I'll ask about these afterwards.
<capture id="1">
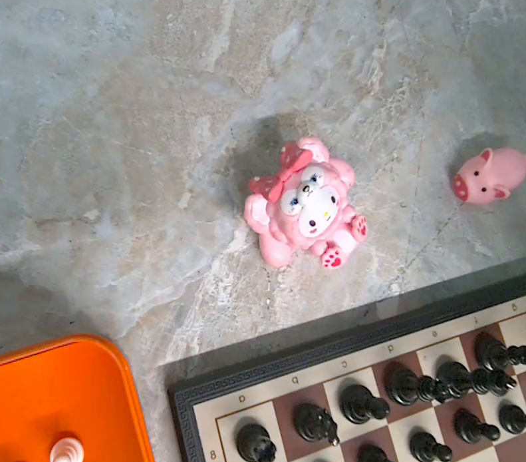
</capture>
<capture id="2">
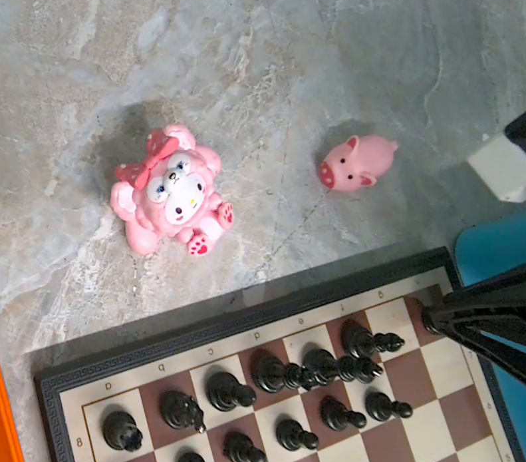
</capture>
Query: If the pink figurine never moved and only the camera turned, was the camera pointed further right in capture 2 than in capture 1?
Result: Yes.
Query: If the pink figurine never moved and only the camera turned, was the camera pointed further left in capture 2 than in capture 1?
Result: No.
